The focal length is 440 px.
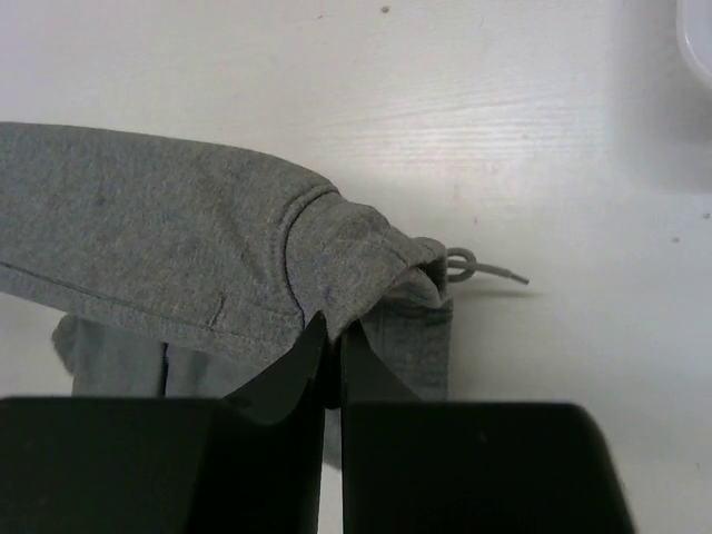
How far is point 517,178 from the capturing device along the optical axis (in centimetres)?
30.9

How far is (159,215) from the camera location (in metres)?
0.214

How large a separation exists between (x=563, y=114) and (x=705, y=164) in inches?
3.63

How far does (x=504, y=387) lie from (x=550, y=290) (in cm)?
7.8

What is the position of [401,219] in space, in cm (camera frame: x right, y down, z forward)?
(3.5, -4.4, 33.8)

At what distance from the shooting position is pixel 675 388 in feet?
0.936

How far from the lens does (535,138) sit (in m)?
0.304

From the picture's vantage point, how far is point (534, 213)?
307 mm

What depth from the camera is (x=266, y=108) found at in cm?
36.9

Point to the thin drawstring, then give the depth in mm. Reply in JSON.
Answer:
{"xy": [481, 267], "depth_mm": 320}

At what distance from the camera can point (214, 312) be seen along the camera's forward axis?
194mm

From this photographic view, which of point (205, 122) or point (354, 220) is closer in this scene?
point (354, 220)

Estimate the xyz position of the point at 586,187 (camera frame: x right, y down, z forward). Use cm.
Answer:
(15.9, -6.1, 29.6)

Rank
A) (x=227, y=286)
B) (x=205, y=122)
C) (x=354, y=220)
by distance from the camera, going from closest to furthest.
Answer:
(x=354, y=220)
(x=227, y=286)
(x=205, y=122)

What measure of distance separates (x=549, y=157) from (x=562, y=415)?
30.8cm

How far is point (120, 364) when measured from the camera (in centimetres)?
42.0

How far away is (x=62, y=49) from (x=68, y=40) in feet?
0.037

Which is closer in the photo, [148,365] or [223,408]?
[223,408]
